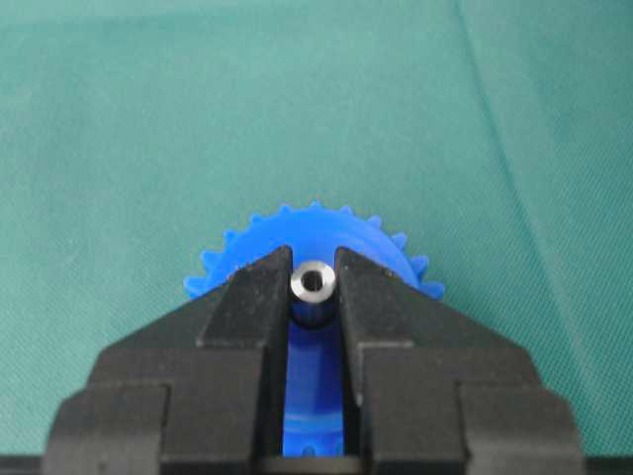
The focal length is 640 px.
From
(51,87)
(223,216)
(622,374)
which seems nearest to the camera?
(622,374)

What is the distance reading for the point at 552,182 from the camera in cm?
23.8

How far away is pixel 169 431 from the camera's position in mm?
78

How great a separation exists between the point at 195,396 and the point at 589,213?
19.2 centimetres

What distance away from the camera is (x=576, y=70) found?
0.859 ft

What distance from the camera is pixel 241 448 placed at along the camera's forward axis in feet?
0.255

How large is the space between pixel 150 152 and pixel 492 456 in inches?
7.70

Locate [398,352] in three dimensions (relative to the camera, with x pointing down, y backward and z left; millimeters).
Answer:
(15, -94, -12)

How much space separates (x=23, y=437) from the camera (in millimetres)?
197

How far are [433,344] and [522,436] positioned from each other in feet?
0.070

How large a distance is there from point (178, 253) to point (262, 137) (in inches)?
2.24

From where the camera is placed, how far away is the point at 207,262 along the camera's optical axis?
0.617 ft

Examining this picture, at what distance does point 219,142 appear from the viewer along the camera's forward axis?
24.6cm

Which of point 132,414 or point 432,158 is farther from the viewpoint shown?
point 432,158

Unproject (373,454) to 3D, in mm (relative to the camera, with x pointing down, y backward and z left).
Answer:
(24, -76, -7)

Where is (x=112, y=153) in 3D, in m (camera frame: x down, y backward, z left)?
(-0.035, -0.243, 0.076)

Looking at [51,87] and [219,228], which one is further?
[51,87]

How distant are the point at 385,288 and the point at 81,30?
21.3 cm

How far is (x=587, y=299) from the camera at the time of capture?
0.217m

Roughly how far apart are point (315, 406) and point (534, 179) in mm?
131

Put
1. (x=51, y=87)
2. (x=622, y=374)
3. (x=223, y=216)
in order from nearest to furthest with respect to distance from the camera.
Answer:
(x=622, y=374), (x=223, y=216), (x=51, y=87)

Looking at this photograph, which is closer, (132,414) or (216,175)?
(132,414)

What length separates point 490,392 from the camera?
0.269ft
